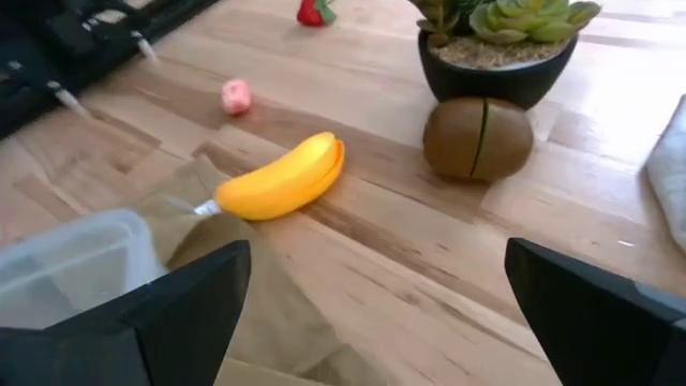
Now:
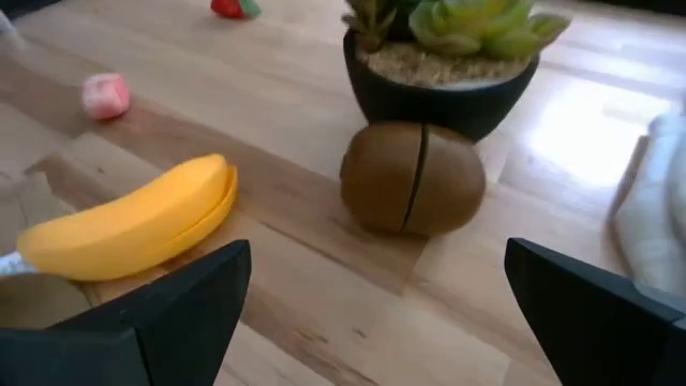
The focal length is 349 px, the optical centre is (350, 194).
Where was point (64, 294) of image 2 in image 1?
[243, 228]
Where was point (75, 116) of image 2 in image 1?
[212, 113]
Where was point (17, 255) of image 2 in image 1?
[212, 202]
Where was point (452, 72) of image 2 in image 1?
[505, 56]
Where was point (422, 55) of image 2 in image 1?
[481, 45]
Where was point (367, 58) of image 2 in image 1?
[438, 51]
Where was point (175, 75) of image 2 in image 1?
[278, 77]
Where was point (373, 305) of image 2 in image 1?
[451, 230]
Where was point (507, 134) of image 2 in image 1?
[556, 102]
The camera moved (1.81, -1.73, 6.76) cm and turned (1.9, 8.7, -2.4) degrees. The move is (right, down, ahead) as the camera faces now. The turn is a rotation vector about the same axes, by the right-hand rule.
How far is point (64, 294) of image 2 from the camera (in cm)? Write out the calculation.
Same point in image 1: (243, 228)
Lens distortion: small
Corrected for the turn = (243, 228) rotated by (-1.9, -8.7, 2.4) degrees = (179, 236)
Shift in x = 179 - 64 = 115 px
Pixels from centre = 179 - 350 = -171 px
Depth = (focal length * move right - pixels from centre * move ahead) / shift = (349 * 1.81 - (-171) * 6.76) / 115 = (631.69 - (-1155.96)) / 115 = 1787.65 / 115 = 15.5 cm
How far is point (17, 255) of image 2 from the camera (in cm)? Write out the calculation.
Same point in image 1: (212, 202)
Lens distortion: small
Corrected for the turn = (212, 202) rotated by (-1.9, -8.7, 2.4) degrees = (146, 207)
Shift in x = 146 - 17 = 129 px
Pixels from centre = 146 - 350 = -204 px
Depth = (focal length * move right - pixels from centre * move ahead) / shift = (349 * 1.81 - (-204) * 6.76) / 129 = (631.69 - (-1379.04)) / 129 = 2010.73 / 129 = 15.6 cm
